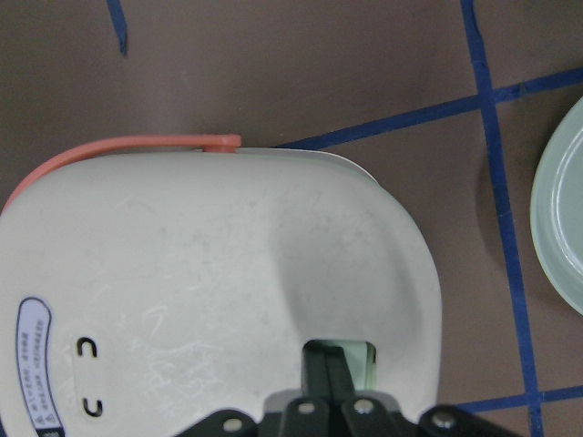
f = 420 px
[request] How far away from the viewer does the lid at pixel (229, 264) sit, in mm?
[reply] ~148 millimeters
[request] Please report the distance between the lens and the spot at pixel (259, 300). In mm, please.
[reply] ~147 millimeters
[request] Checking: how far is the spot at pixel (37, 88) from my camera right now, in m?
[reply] ~0.330 meters
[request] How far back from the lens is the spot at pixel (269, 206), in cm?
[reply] ~14.7 centimeters
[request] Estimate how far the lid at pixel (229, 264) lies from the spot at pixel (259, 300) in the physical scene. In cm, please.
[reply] ~1.7 centimeters
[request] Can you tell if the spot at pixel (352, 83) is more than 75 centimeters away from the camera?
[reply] nope
